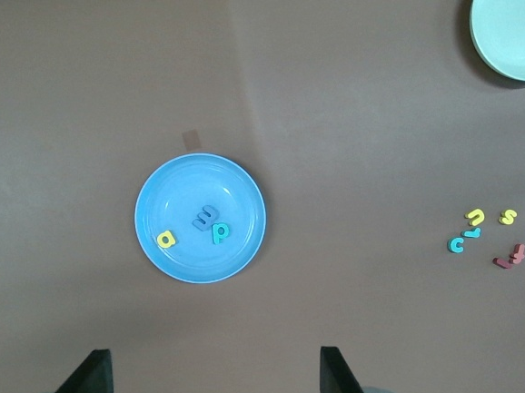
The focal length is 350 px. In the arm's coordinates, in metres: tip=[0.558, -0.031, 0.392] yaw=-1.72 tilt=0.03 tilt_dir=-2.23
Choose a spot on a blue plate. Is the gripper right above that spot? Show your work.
Blue plate: pixel (201, 177)
Spot straight below the gripper: (227, 236)
Error right in the picture ≈ -0.039 m
Error up in the picture ≈ 0.093 m
Picture right, in the arm's axes = (cos(yaw), sin(yaw)) = (cos(-1.72), sin(-1.72)) = (-0.149, -0.989)
Picture up, in the arm's axes = (-sin(yaw), cos(yaw)) = (0.989, -0.149)
Move = error right * picture right + error up * picture up = -0.039 * (-0.149, -0.989) + 0.093 * (0.989, -0.149) = (0.098, 0.025) m
Goal = tip + move = (0.558, -0.031) + (0.098, 0.025) = (0.656, -0.006) m
Length of the move = sqrt(0.098^2 + 0.025^2) = 0.101 m
Lined up (within 0.02 m)? 0.101 >= 0.02, so no
